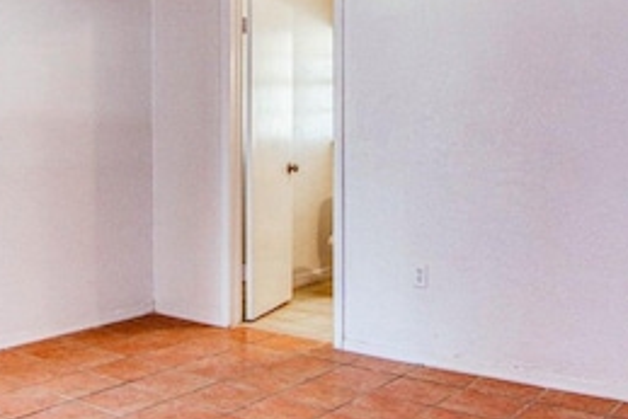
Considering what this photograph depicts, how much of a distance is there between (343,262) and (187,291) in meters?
1.18

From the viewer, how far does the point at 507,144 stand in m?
3.71

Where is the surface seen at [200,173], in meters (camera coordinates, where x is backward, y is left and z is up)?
(-4.78, 0.70, 0.22)

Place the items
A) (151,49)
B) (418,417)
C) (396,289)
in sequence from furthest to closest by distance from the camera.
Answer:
(151,49) > (396,289) > (418,417)

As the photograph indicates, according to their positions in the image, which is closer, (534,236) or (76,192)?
(534,236)

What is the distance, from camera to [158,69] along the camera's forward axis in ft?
16.2

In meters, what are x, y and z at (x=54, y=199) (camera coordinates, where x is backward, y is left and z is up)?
(-4.40, 1.47, 0.06)

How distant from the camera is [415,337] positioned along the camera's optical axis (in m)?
4.05

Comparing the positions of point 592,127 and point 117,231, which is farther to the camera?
point 117,231

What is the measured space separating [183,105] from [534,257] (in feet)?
7.46

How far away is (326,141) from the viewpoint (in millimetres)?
6425

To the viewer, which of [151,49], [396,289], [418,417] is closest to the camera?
[418,417]

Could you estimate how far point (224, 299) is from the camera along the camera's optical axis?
475cm

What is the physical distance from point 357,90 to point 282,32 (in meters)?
1.22

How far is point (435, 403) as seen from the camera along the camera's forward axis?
3493 millimetres

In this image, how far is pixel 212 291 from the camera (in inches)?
189

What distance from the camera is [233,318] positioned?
4.77 metres

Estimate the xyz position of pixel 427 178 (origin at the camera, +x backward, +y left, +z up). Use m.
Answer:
(-3.92, -0.53, 0.16)

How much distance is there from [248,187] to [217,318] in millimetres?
803

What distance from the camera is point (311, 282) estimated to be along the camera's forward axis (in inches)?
249

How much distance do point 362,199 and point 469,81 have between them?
31.8 inches

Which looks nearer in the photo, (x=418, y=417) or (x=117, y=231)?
(x=418, y=417)

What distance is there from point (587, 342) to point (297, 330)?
5.55ft
